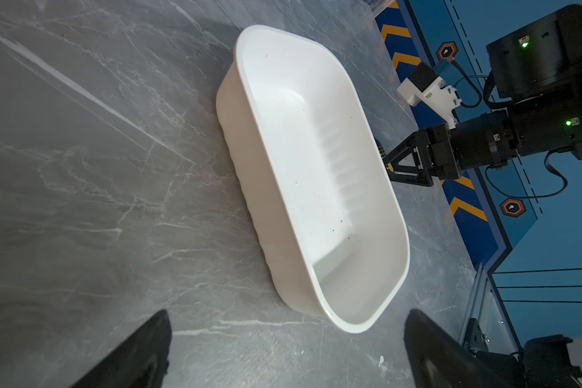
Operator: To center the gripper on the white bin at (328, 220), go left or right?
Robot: Right.
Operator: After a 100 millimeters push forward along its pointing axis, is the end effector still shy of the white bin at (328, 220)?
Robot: Yep.
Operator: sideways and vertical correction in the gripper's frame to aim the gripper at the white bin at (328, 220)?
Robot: Right: 40 millimeters and down: 73 millimeters.
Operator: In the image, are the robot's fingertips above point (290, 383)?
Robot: Yep.
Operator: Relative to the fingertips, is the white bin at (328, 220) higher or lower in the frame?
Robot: Higher.
